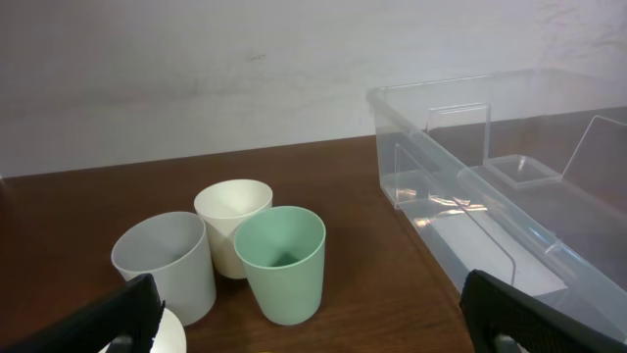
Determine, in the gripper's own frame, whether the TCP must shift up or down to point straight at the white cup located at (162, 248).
down
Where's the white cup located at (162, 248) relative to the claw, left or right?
left
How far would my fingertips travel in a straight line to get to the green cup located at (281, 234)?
8.4 in
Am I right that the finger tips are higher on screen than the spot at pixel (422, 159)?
no
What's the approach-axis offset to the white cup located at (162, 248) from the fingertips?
6.8 in
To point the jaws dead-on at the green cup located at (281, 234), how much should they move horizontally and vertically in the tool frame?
left by 1.2 in, then down by 4.4 in
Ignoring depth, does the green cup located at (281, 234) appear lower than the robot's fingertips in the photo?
no
